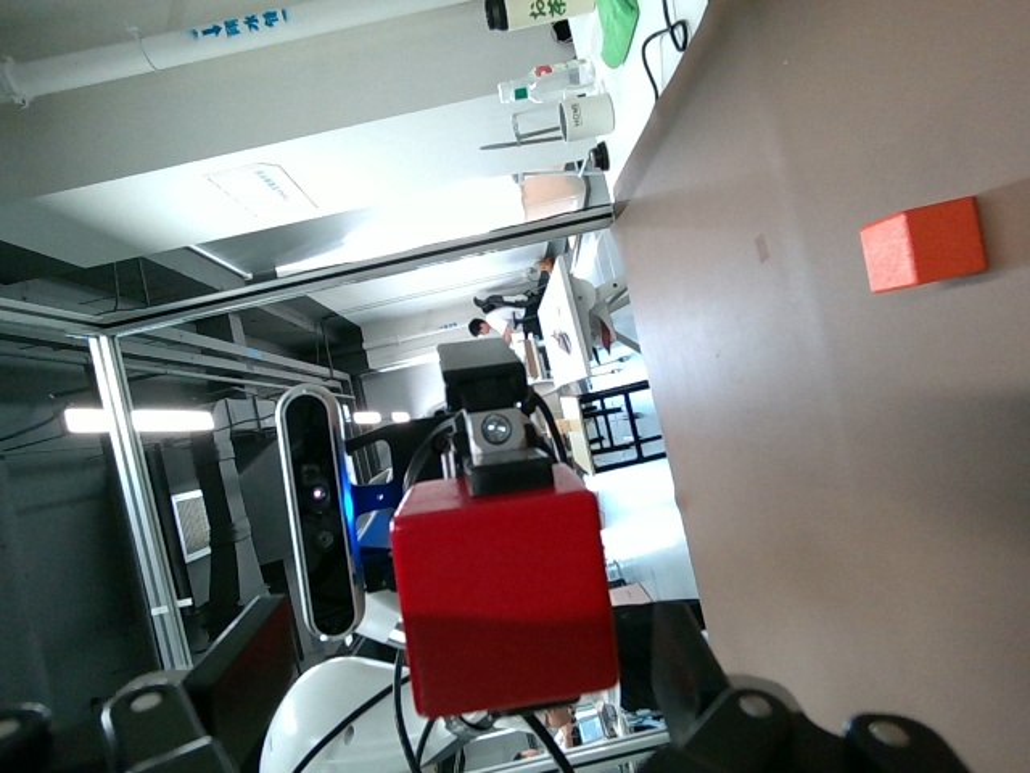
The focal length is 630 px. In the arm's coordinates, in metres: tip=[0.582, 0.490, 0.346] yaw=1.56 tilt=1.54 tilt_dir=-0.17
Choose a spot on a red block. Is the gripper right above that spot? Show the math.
Red block: pixel (921, 245)
Spot straight below the gripper: (477, 615)
Offset right in the picture ≈ -0.098 m, after correcting for the viewing angle (in raw pixels, the point is right of the landing spot)
Offset up in the picture ≈ -0.232 m, after correcting for the viewing angle (in raw pixels, the point is above the landing spot)
Picture right, in the arm's axes = (cos(yaw), sin(yaw)) = (cos(1.56), sin(1.56)) = (0.011, 1.000)
Picture up, in the arm's axes = (-sin(yaw), cos(yaw)) = (-1.000, 0.011)
Move = offset right × picture right + offset up × picture up = -0.098 × (0.011, 1.000) + (-0.232) × (-1.000, 0.011) = (0.231, -0.101) m
Goal = tip + move = (0.582, 0.490) + (0.231, -0.101) = (0.813, 0.389) m
Length of the move = √(0.231² + (-0.101)²) = 0.252 m
Lined up (within 0.02 m)? 0.252 ≥ 0.02, so no
